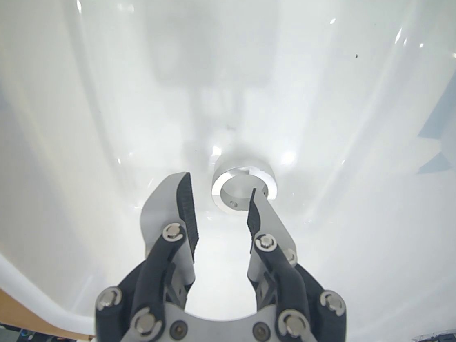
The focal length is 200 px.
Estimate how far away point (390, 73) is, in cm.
10.2
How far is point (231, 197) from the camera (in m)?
0.155
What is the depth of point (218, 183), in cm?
13.8
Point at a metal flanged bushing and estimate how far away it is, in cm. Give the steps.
Pixel: (236, 177)
Endpoints: (211, 192), (274, 175)
Span in pixels = sqrt((274 - 211)^2 + (192 - 175)^2) = 65 px
True span ≈ 4.6 cm
Depth = focal length * true span / span in pixels = 200 * 4.6 / 65 = 14.2 cm
